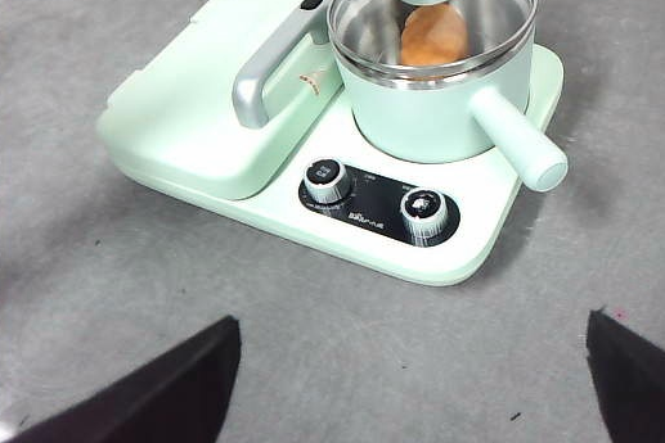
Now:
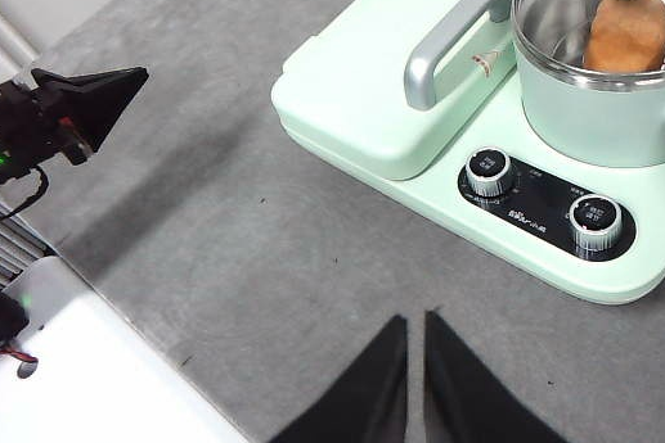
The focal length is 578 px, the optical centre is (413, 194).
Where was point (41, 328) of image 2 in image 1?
out of view
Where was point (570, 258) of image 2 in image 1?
[408, 248]
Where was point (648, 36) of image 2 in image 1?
[449, 42]
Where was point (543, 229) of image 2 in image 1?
[381, 225]
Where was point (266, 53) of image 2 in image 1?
[91, 94]
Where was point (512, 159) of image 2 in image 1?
[347, 167]
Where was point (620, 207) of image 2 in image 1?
[444, 195]
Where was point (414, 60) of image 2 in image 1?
[241, 82]
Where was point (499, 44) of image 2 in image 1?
[324, 64]
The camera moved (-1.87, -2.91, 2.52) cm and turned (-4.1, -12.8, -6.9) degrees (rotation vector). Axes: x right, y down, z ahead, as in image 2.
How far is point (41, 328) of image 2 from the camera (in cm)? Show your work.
In image 1: out of view, so can't triangulate
Estimated depth ~ 52.5 cm
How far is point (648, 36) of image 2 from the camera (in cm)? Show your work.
In image 1: (449, 42)
Lens distortion: small
Without the rotation = (449, 42) rotated by (4.1, 12.8, 6.9) degrees = (607, 3)
Shift in x = 607 - 648 = -41 px
Pixels from centre = 607 - 413 = 194 px
Depth = (focal length * move right - pixels from centre * move ahead) / shift = (578 * (-1.87) - 194 * 2.52) / (-41) = (-1080.86 - 488.88) / (-41) = -1569.74 / (-41) = 38.3 cm
